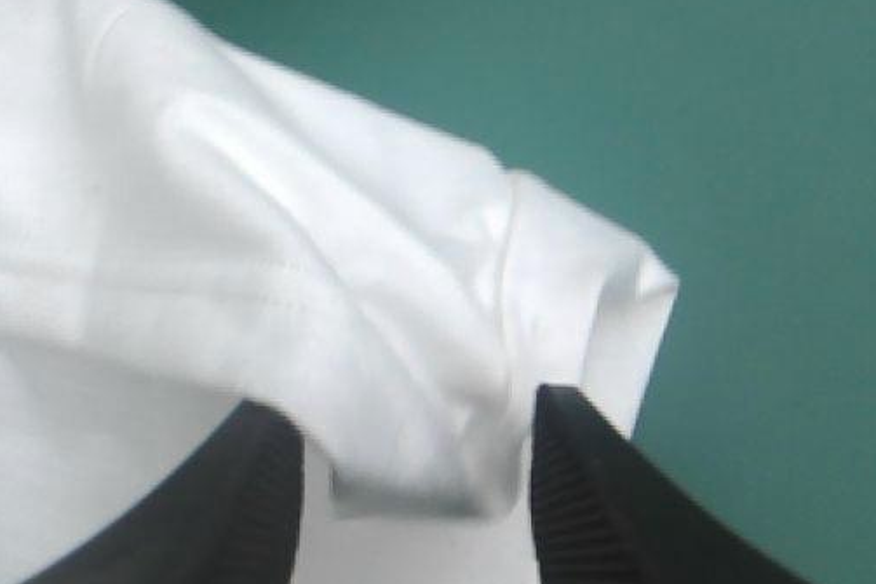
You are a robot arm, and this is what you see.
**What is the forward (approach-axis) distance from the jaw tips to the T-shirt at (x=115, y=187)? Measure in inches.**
2.5 inches

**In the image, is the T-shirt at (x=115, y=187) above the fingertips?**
yes

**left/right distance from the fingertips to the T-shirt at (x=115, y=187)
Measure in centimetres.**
left: 6.1 centimetres

